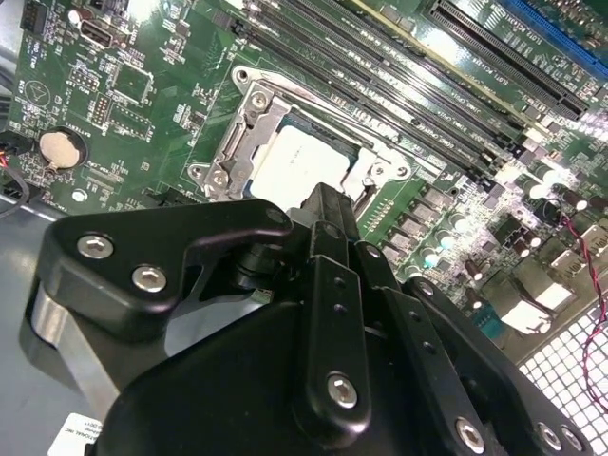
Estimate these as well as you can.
The distance from the camera to pixel <472, 142> is 191 mm.
As far as I can tell, pixel <344, 229> is 134 mm from the camera.
Of pixel <564, 147> and pixel <392, 281>, the one sitting further away is pixel <564, 147>.
Along the camera's viewing axis, pixel <586, 387> is 182 mm out.
Of the two, pixel <42, 413> and pixel <439, 211>, the farther is pixel <439, 211>.
The segment joining pixel <42, 413> and pixel <439, 211> has a length of 206 mm.
A string stretched from pixel <586, 387> to pixel <472, 142> would measure 133 mm.
